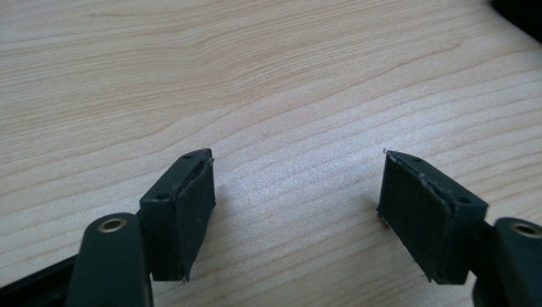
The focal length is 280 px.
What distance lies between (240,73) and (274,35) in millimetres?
35

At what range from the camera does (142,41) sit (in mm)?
153

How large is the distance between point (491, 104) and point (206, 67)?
140 millimetres

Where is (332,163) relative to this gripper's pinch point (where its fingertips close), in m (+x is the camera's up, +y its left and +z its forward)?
(0.004, -0.016, 0.002)

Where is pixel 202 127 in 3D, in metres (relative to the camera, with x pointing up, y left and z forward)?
(0.012, 0.031, 0.124)

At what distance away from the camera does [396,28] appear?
0.159 m

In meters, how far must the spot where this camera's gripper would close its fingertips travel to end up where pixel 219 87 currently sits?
0.058

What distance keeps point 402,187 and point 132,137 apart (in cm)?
10.8

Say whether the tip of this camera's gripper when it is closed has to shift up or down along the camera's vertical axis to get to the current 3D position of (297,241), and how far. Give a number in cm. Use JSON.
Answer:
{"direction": "down", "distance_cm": 2.4}

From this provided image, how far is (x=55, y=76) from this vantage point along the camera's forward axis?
14.0 centimetres

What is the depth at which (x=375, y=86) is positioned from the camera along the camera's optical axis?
0.448 feet

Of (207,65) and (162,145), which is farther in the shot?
(207,65)

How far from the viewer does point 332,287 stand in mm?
92

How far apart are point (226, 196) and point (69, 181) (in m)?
0.064

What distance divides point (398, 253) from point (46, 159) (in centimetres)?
14.5

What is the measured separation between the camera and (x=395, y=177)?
0.082 m

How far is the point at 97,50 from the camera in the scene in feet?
0.491

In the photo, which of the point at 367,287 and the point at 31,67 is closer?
the point at 367,287

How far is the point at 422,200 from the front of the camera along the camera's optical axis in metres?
0.070

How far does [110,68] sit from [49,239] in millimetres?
87

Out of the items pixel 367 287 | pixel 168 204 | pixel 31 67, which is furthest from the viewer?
pixel 31 67

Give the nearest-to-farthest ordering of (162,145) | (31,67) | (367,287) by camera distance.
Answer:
1. (367,287)
2. (162,145)
3. (31,67)

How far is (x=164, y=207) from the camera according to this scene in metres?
0.066

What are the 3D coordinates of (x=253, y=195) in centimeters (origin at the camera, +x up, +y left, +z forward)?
(-1.6, 0.7, 10.8)

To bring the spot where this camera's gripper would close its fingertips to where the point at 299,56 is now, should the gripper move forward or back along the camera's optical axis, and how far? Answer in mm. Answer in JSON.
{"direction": "forward", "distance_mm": 33}

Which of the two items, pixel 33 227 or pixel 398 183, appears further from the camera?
pixel 33 227

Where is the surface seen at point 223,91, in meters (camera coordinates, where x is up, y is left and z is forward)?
(0.030, 0.023, 0.135)
